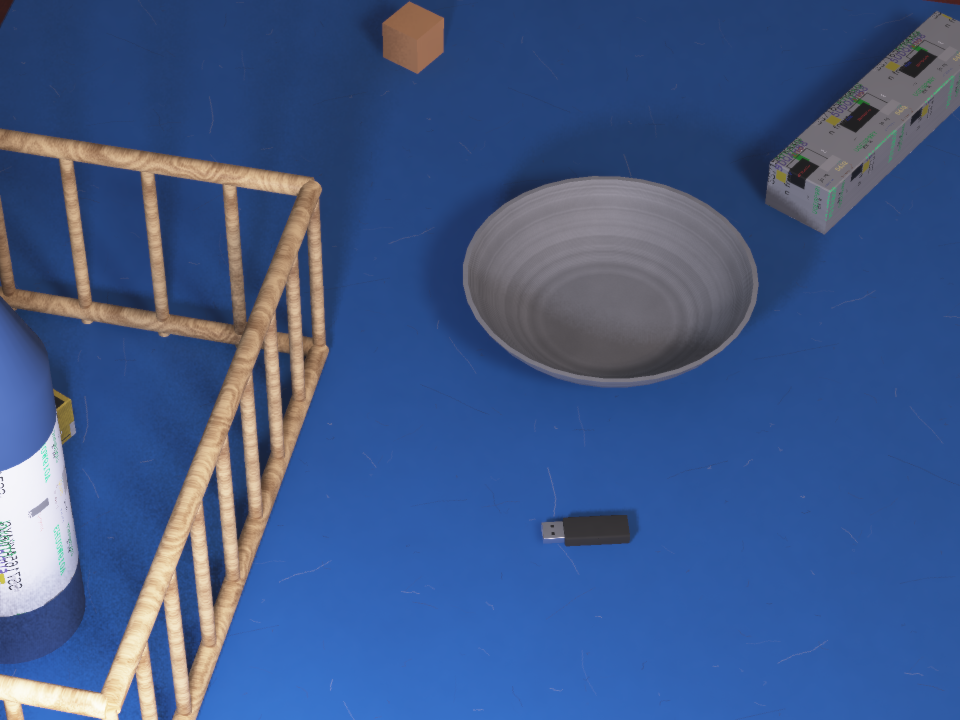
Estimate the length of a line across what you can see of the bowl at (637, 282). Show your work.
Real size ≈ 17.2 cm
Endpoints: (463, 282), (757, 282)
Apparent size = 757 - 463 = 294 px
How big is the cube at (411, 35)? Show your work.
Real size ≈ 4.5 cm
Endpoints: (383, 22), (442, 51)
Apparent size = √((442 - 383)² + (51 - 22)²) = 66 px
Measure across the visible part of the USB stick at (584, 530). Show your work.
Real size ≈ 4.7 cm
Endpoints: (542, 533), (628, 528)
Apparent size = √((628 - 542)² + (533 - 528)²) = 86 px
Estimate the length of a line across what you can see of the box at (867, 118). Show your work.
Real size ≈ 5.5 cm
Endpoints: (844, 94), (904, 157)
Apparent size = √((904 - 844)² + (157 - 94)²) = 87 px
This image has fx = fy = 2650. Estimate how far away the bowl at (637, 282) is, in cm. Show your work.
Depth = focal length · real size / apparent size = 2650 · 17.2 / 294 = 155.0 cm
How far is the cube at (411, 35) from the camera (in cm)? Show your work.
Depth = focal length · real size / apparent size = 2650 · 4.5 / 66 = 180.7 cm
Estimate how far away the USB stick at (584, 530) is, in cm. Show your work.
Depth = focal length · real size / apparent size = 2650 · 4.7 / 86 = 144.8 cm
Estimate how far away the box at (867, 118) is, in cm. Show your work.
Depth = focal length · real size / apparent size = 2650 · 5.5 / 87 = 167.5 cm
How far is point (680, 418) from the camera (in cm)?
153.0
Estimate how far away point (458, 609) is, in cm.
143.1
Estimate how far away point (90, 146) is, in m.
1.477
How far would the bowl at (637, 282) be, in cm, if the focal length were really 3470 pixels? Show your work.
Depth = focal length · real size / apparent size = 3470 · 17.2 / 294 = 203.0 cm
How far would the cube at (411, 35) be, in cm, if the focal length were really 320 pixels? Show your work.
Depth = focal length · real size / apparent size = 320 · 4.5 / 66 = 21.8 cm
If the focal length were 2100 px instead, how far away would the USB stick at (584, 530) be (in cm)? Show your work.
Depth = focal length · real size / apparent size = 2100 · 4.7 / 86 = 114.8 cm
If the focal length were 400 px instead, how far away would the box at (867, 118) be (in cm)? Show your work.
Depth = focal length · real size / apparent size = 400 · 5.5 / 87 = 25.3 cm
